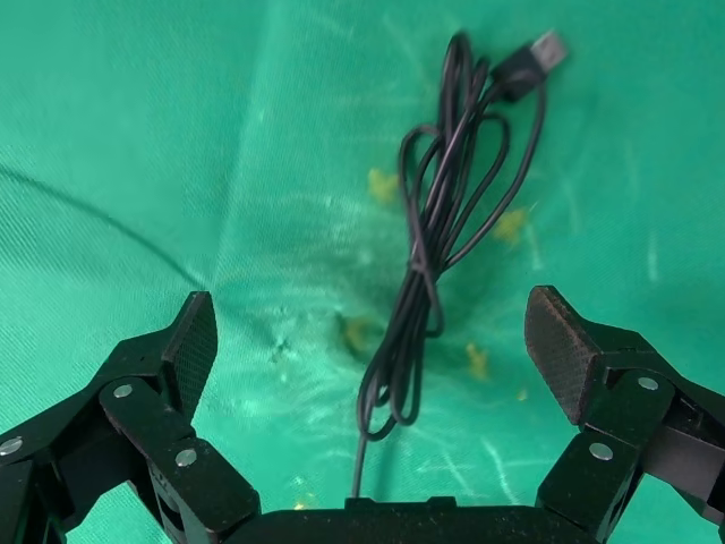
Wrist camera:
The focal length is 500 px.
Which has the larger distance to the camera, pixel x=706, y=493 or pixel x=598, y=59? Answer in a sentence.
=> Of pixel x=706, y=493 and pixel x=598, y=59, the one farther from the camera is pixel x=598, y=59.
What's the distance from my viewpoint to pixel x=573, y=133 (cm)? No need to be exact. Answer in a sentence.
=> Seen from the camera, pixel x=573, y=133 lies at a depth of 22 centimeters.
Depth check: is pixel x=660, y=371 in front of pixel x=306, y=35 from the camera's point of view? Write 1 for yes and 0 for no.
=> 1
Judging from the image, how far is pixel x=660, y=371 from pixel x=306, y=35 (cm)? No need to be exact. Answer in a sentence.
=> The direct distance between pixel x=660, y=371 and pixel x=306, y=35 works out to 16 centimeters.
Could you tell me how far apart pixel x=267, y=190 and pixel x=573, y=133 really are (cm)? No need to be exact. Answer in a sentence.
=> The straight-line distance between pixel x=267, y=190 and pixel x=573, y=133 is 13 centimeters.
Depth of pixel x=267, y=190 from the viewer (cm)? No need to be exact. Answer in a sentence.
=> The distance between the lens and pixel x=267, y=190 is 20 centimeters.
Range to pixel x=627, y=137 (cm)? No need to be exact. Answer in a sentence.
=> From where the picture was taken, pixel x=627, y=137 is about 22 centimeters away.
